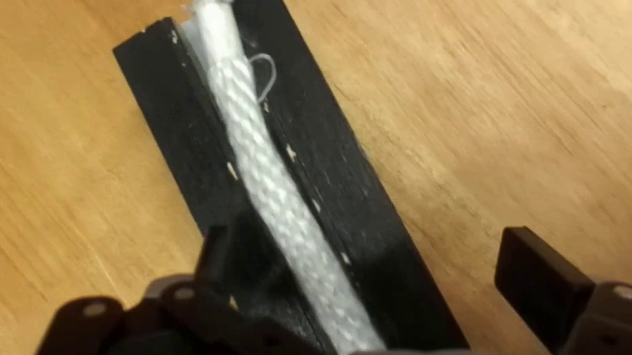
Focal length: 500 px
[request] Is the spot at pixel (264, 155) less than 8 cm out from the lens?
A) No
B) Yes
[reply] A
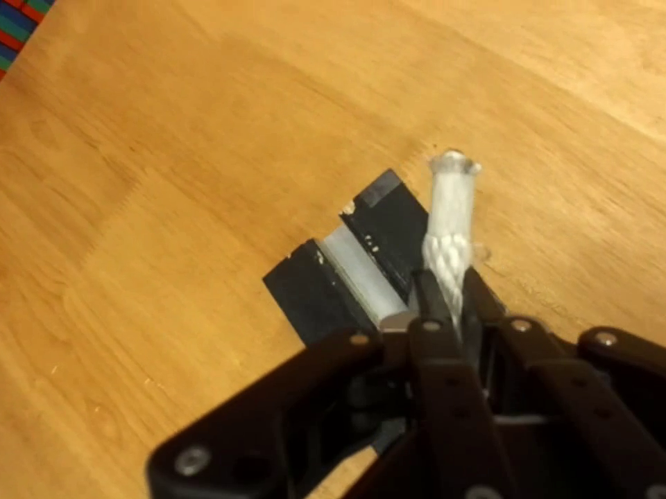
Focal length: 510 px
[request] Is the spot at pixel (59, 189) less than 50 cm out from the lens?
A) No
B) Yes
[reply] B
